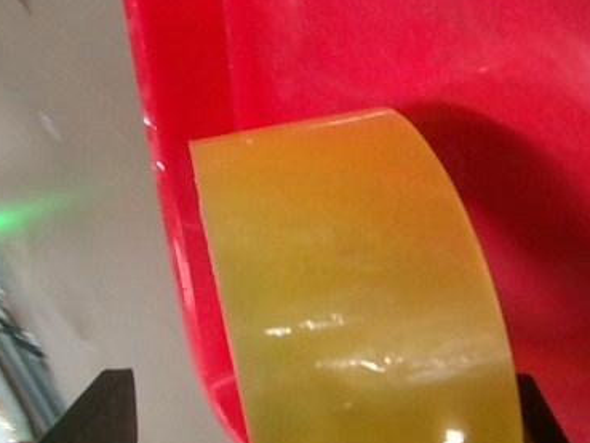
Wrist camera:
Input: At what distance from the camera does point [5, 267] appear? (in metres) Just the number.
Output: 1.113
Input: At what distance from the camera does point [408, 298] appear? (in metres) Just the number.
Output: 0.115
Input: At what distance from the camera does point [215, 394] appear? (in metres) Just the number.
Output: 0.330
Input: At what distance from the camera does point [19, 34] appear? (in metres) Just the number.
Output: 0.487
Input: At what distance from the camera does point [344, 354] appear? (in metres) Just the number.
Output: 0.113
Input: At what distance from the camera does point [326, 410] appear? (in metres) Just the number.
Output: 0.112
